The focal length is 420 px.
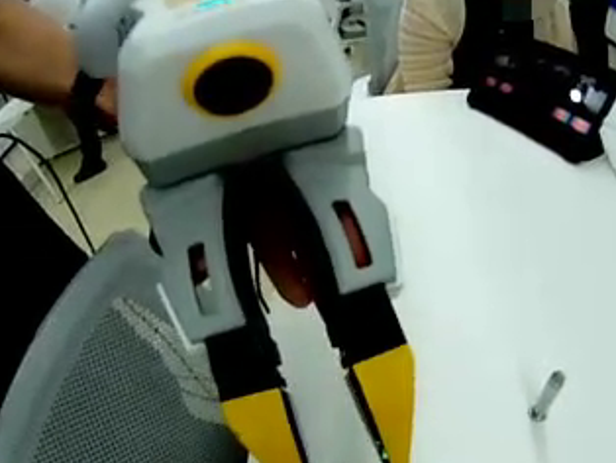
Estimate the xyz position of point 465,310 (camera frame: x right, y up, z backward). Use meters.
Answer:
(0.138, -0.067, -0.337)

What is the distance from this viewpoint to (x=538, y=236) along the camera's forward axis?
1.249 feet

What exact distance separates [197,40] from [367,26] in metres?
1.272

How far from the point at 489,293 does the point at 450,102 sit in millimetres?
399

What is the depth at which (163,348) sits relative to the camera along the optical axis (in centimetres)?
31.4

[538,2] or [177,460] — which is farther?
[538,2]

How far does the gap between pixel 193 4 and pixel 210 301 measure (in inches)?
3.63

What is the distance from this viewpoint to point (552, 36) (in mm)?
730

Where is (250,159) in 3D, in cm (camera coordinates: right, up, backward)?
(-2.1, 2.6, -14.6)

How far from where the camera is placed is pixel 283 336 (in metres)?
0.363

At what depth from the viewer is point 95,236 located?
7.021 feet

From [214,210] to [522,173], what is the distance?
1.438 ft

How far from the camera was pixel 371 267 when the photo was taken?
13.6 centimetres

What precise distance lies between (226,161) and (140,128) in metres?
0.036

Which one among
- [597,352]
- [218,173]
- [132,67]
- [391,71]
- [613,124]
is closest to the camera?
[132,67]

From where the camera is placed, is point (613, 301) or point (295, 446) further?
point (613, 301)

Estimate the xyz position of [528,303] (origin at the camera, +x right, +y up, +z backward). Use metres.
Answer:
(0.196, -0.059, -0.325)

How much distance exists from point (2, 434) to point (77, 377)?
71 mm

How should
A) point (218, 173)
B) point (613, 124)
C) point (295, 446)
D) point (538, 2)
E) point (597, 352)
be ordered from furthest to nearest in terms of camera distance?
1. point (538, 2)
2. point (613, 124)
3. point (597, 352)
4. point (218, 173)
5. point (295, 446)

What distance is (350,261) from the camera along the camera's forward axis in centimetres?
13.6

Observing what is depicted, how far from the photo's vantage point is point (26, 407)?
0.206 meters

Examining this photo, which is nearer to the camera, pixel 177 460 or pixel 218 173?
pixel 218 173

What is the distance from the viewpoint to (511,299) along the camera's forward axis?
334mm
